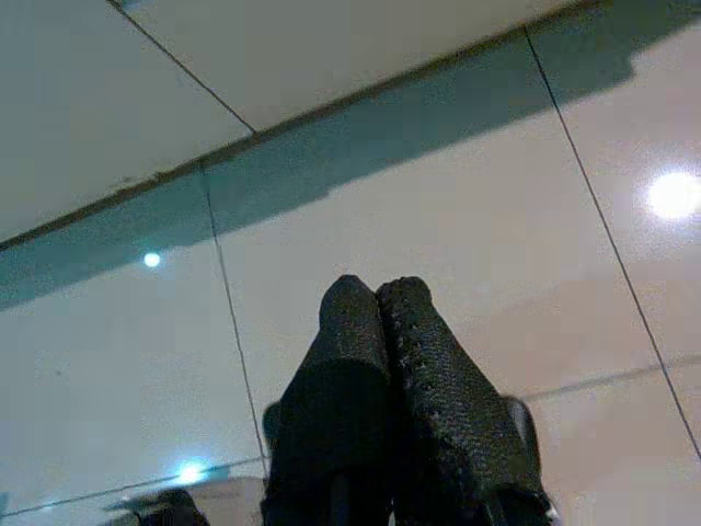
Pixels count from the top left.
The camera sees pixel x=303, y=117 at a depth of 73.1 centimeters.
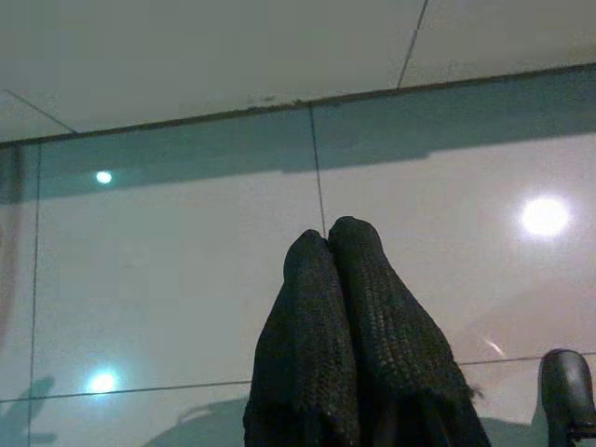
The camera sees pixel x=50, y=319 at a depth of 71.2 centimeters.
